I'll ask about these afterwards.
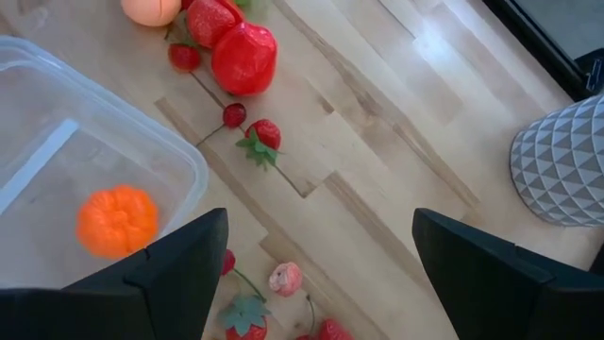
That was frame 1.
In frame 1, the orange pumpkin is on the left.
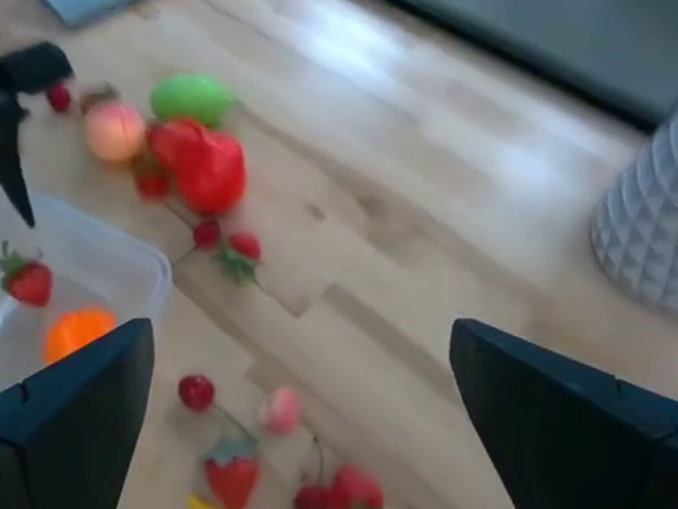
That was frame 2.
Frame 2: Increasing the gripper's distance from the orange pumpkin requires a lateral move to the right.
